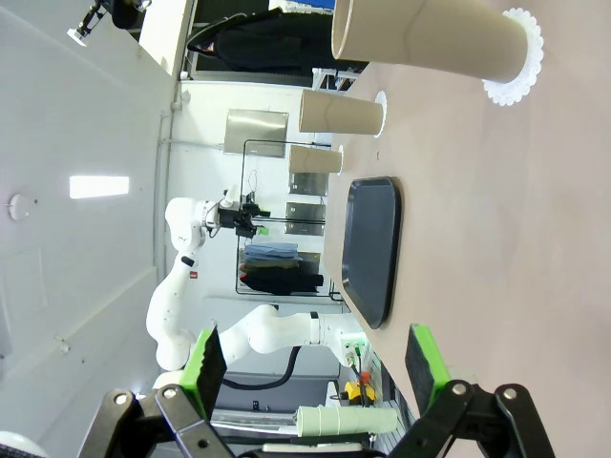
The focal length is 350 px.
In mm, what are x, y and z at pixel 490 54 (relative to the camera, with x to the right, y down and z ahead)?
(143, -147, 225)

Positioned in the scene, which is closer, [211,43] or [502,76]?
[502,76]

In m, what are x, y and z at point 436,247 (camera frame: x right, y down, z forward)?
(0.152, 0.011, 0.400)

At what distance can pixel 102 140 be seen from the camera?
8.100 feet

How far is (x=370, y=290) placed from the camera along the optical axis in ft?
2.106

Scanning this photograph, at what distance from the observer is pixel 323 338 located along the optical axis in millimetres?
1084

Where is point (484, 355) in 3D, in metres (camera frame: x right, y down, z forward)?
(0.161, 0.109, 0.282)

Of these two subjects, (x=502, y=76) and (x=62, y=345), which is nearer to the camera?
(x=502, y=76)

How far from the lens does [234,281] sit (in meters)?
4.448

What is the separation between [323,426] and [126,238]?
310.0cm

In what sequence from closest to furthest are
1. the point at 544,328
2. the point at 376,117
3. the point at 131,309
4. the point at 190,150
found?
the point at 544,328, the point at 376,117, the point at 131,309, the point at 190,150

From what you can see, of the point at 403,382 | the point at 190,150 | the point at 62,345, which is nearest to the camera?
the point at 403,382

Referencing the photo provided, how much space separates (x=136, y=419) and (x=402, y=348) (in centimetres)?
44.8

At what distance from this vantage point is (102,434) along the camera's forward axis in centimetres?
7.4

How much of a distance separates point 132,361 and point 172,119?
2995 millimetres

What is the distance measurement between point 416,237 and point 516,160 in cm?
22.1

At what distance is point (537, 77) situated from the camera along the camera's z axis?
8.44 inches

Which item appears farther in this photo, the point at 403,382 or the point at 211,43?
the point at 211,43

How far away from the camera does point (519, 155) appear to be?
248mm

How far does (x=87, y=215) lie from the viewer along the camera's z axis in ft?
7.823

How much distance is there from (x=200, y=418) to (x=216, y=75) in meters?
4.712

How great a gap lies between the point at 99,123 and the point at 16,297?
1555 mm

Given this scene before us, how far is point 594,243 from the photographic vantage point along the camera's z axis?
0.168 meters
